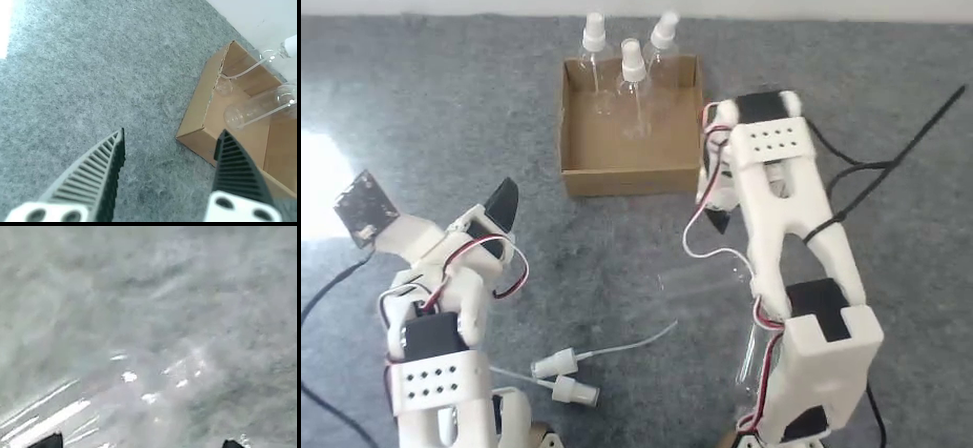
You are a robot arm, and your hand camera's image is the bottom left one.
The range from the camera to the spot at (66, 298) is 0.17 meters.
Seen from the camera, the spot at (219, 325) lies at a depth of 0.19 meters.
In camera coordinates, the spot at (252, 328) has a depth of 0.19 meters.
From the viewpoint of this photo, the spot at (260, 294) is 0.18 meters away.
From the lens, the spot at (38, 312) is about 0.17 meters away.
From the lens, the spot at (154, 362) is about 0.19 meters away.
